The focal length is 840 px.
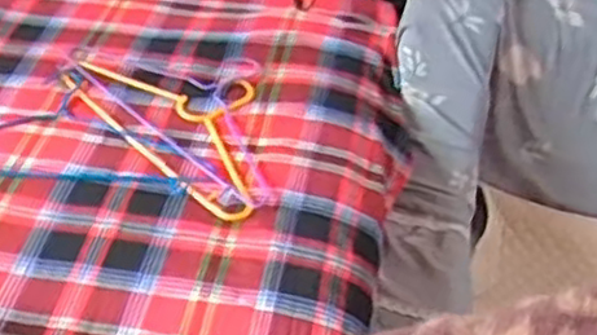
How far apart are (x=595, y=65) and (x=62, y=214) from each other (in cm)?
78.7

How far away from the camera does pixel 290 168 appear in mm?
1072

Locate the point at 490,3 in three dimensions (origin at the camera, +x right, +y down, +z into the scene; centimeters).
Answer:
(28.0, -24.1, 125.5)

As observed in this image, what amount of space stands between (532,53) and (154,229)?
0.621 meters

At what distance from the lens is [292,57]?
4.038 ft

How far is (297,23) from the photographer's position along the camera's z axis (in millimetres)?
1290

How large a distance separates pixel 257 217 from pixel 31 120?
1.125 feet

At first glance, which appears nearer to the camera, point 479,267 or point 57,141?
point 57,141

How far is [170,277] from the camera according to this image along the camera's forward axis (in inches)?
37.16

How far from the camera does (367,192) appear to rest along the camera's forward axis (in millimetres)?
1081

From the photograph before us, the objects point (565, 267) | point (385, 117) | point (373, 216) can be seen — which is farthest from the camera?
point (565, 267)

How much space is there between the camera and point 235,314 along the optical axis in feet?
3.033

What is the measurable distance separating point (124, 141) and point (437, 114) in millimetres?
446

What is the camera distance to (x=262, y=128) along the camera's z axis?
1.119 metres

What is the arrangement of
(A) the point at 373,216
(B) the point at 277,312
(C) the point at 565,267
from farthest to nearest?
(C) the point at 565,267, (A) the point at 373,216, (B) the point at 277,312

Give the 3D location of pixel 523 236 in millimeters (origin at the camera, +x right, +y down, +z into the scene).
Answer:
(346, 106, 1321)

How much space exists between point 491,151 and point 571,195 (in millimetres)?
150

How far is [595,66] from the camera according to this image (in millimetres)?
1257

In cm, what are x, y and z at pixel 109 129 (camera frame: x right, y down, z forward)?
(-25.2, -5.0, 110.8)

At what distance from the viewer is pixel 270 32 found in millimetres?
1274

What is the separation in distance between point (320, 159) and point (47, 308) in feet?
1.287

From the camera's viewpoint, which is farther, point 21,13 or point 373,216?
point 21,13
